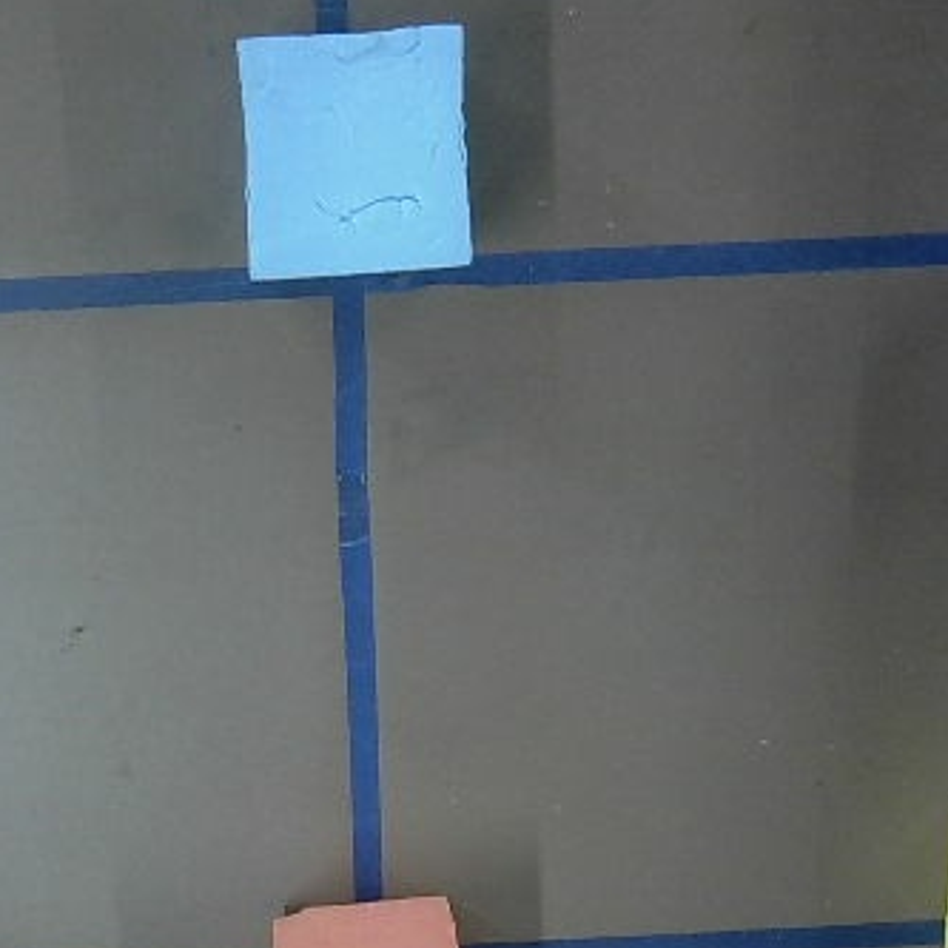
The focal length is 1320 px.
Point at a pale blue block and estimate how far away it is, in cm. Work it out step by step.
Pixel: (354, 126)
Opposite edges: (349, 36), (363, 272)
Size in the image = sqrt((363 - 349)**2 + (272 - 36)**2) = 236 px
True size ~ 5.9 cm
Distance from the camera = focal length * true size / size in the image = 1320 * 5.9 / 236 = 33.0 cm
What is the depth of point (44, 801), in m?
0.455
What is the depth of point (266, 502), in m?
0.429
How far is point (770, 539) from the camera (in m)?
0.435
